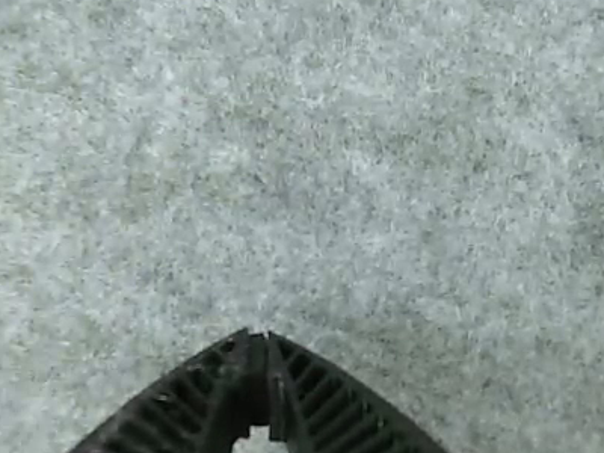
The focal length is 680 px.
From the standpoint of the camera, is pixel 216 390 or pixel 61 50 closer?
pixel 216 390

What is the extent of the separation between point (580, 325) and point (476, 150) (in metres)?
0.043

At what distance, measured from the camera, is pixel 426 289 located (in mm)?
142

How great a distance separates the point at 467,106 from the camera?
0.149 meters

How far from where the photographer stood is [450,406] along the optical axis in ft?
0.451

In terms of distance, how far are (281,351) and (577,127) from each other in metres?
0.080

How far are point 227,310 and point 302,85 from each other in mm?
52

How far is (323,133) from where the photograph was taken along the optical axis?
14.9 cm

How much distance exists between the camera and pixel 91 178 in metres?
0.149

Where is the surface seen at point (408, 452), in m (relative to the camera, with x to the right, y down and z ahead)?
(0.015, 0.033, 0.098)

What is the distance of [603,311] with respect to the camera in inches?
5.54

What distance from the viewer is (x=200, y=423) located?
4.12 inches

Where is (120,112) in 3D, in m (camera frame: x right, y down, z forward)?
(-0.039, -0.025, 0.151)

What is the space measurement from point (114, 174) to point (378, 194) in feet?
0.187

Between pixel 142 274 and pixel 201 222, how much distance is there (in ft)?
0.054

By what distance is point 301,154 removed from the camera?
0.487 ft

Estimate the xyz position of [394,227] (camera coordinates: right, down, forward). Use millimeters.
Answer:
(20, 0, 145)

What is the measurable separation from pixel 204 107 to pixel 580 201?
8.3 centimetres

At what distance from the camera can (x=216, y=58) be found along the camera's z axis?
153mm

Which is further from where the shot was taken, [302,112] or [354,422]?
[302,112]

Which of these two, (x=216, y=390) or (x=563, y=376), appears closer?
(x=216, y=390)
